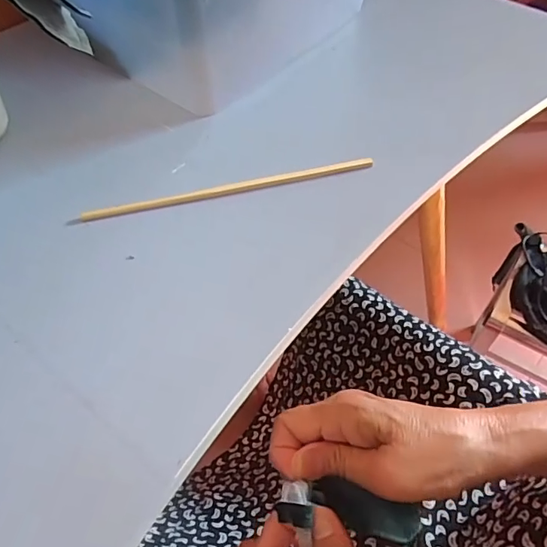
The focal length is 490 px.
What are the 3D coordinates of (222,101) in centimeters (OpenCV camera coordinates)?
(-4.6, -15.5, 44.9)

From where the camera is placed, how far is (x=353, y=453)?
275mm

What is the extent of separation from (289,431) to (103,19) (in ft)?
1.23

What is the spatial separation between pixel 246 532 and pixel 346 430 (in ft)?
0.85

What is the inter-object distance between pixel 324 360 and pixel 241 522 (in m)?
0.19

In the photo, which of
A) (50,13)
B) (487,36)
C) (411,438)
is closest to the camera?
(411,438)

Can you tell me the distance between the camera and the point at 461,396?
0.46 meters

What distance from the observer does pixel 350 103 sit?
0.54 m

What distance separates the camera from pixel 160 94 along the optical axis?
456 mm

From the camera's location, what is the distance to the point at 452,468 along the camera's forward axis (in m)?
0.26

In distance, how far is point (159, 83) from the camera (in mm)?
444

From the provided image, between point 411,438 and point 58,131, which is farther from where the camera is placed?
point 58,131

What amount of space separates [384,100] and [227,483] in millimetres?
457

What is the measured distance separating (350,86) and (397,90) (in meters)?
0.05

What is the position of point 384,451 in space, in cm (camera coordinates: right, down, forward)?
(5.9, 9.5, 26.2)

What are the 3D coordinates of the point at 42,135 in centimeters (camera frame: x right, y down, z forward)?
(-19.7, -11.8, 42.6)

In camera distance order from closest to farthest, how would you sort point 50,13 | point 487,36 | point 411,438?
point 411,438, point 50,13, point 487,36

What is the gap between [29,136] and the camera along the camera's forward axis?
1.379 feet

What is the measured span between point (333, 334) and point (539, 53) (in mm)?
363

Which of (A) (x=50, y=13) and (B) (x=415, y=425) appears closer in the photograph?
(B) (x=415, y=425)

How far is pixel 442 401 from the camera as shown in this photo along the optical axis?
47.1cm

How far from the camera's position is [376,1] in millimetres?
547

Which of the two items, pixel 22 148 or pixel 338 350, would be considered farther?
pixel 338 350
